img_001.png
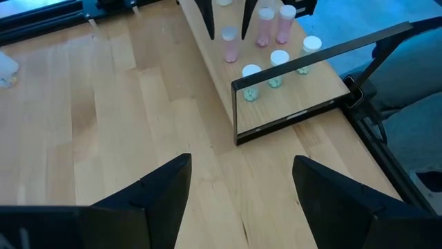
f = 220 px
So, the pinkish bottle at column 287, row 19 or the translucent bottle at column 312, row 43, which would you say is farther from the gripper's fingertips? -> The pinkish bottle
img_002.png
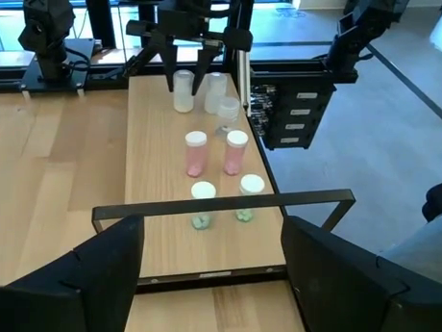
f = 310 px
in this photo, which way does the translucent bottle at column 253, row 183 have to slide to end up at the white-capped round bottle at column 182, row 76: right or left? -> Left
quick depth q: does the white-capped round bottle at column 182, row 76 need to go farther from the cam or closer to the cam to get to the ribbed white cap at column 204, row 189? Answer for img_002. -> Closer
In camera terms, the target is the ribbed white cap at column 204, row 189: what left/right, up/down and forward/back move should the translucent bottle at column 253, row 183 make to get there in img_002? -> Left 5.5 centimeters, down 0.6 centimeters and back 0.6 centimeters
